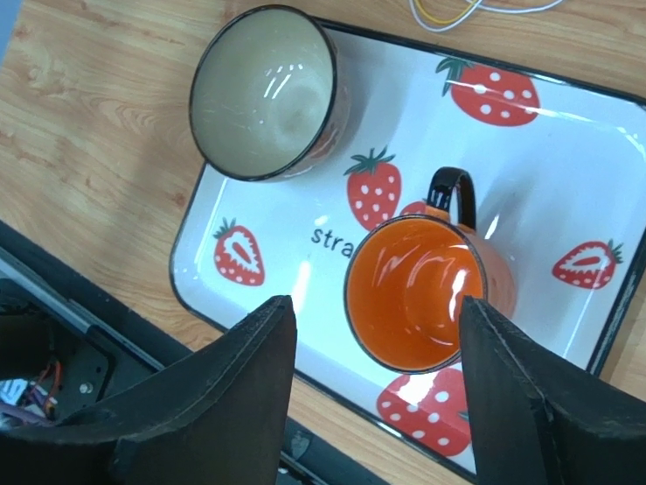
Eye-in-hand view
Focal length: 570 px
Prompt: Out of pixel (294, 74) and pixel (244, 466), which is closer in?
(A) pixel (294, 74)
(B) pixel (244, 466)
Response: B

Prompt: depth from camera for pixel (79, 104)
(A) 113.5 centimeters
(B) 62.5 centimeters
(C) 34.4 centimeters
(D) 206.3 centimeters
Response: B

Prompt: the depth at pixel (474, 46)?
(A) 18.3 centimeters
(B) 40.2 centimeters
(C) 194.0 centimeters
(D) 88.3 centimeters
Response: B

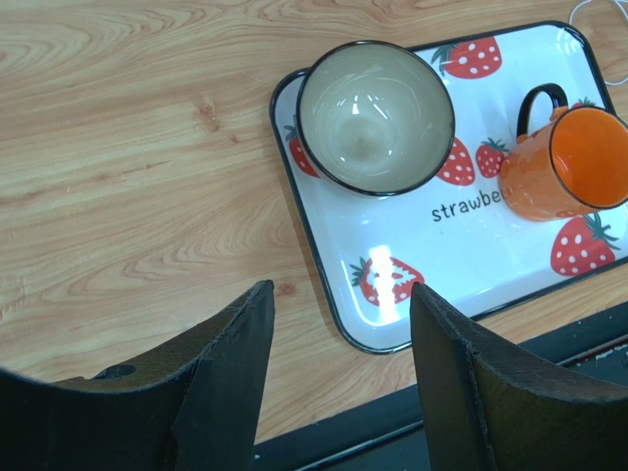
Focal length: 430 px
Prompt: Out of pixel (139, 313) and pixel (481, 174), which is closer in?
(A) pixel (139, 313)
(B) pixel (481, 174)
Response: A

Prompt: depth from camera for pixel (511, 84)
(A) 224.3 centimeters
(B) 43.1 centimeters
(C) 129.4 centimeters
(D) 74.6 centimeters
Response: B

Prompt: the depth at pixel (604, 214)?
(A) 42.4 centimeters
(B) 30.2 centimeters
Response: A

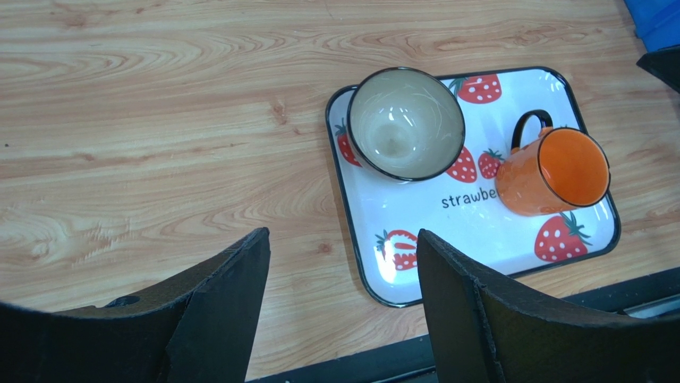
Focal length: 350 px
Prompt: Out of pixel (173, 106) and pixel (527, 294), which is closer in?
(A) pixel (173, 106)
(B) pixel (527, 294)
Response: B

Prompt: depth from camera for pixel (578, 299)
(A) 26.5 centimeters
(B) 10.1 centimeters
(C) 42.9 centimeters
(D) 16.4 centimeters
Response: C

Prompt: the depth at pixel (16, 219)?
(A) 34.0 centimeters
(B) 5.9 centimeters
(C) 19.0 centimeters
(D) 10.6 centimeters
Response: A

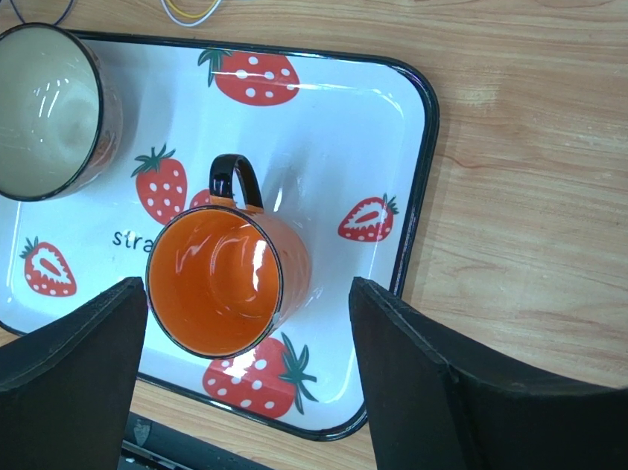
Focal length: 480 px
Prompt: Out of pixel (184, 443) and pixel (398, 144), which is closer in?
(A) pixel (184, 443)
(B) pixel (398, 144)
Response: B

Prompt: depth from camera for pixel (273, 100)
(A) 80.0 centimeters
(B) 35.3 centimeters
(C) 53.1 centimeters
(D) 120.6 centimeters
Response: B

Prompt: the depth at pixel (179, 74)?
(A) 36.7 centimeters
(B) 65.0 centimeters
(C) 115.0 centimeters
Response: A

